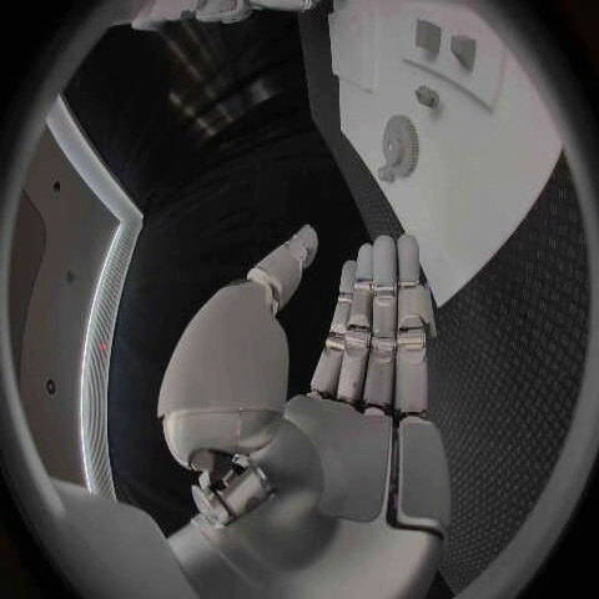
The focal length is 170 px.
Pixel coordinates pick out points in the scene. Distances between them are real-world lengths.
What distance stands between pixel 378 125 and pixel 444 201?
5.92 inches

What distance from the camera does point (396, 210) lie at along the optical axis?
22.5cm

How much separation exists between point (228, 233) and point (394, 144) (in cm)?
92.3

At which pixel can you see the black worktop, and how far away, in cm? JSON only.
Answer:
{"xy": [237, 187], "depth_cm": 101.6}

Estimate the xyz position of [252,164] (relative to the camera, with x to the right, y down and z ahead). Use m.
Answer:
(-0.370, -0.811, 1.090)

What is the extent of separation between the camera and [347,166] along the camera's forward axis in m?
0.407

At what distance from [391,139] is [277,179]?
102.5 centimetres

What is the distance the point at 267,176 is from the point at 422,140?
1116 mm

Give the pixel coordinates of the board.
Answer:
[487,187]

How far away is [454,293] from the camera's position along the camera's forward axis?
0.448ft

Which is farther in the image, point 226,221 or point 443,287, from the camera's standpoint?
point 226,221

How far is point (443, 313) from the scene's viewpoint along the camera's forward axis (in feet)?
0.542

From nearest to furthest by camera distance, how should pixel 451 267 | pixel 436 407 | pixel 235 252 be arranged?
1. pixel 451 267
2. pixel 436 407
3. pixel 235 252

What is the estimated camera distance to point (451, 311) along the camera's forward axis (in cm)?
15.0

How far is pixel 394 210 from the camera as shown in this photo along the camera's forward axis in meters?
0.228

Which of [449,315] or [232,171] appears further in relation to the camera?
[232,171]

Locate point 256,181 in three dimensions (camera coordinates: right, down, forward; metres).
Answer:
(-0.309, -0.638, 1.021)

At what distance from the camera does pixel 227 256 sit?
84.2cm

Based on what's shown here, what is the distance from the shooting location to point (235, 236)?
34.85 inches
